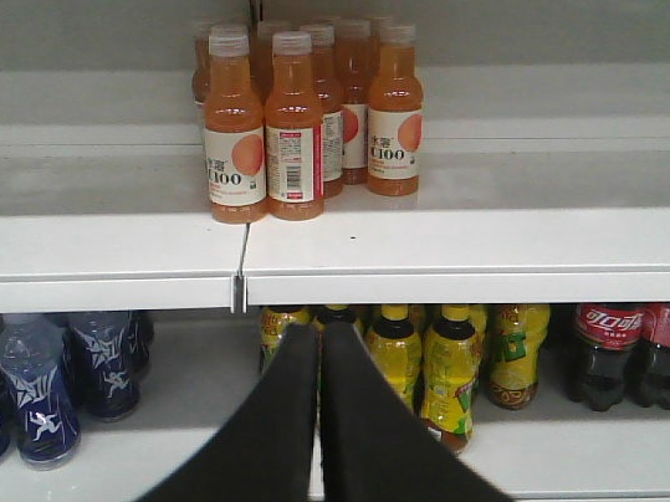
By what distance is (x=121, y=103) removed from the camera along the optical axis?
2.721 feet

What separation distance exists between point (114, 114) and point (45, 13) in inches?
5.96

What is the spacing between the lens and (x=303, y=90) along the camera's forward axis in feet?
2.040

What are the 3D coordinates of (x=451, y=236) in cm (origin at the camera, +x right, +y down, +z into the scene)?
(12.1, -1.5, 64.4)

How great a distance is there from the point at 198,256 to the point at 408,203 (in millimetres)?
258

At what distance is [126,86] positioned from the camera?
81.9 centimetres

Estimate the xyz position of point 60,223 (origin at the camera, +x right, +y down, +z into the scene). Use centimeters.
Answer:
(-30.0, -3.1, 66.5)

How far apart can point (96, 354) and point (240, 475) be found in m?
0.763

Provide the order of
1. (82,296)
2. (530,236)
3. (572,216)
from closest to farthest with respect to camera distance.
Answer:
(82,296)
(530,236)
(572,216)

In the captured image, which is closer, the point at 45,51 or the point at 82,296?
the point at 82,296

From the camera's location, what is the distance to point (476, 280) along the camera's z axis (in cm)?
58.1

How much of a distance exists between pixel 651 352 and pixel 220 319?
0.625 meters

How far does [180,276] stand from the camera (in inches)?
22.56

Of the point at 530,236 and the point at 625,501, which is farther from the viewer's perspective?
the point at 625,501

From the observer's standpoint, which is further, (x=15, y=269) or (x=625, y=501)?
(x=625, y=501)

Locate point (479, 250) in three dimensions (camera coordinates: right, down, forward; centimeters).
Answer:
(14.3, -0.1, 61.5)

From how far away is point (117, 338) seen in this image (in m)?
0.782

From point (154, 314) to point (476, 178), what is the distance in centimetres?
54.7

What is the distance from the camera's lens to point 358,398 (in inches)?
3.50

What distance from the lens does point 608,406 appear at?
83.8 cm

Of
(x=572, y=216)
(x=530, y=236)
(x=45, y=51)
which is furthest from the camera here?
(x=45, y=51)

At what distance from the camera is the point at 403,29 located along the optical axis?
0.664 m

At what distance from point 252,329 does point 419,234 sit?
43.3 centimetres
